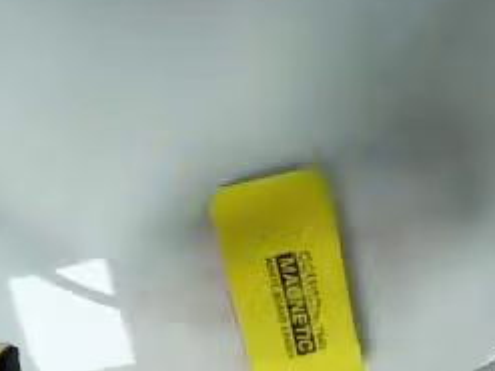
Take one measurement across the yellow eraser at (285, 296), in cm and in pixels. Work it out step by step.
True size ≈ 4.7 cm
Edges: (236, 309), (345, 282)
Size in the image = √((345 - 236)² + (309 - 282)²) = 112 px
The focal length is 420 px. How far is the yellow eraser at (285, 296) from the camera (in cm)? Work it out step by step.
Depth = focal length · true size / size in the image = 420 · 4.7 / 112 = 17.6 cm
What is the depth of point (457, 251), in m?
0.203
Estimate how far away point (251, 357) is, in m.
0.168
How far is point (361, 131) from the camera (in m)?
0.200
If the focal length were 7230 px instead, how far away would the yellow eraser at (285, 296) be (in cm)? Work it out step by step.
Depth = focal length · true size / size in the image = 7230 · 4.7 / 112 = 303.4 cm
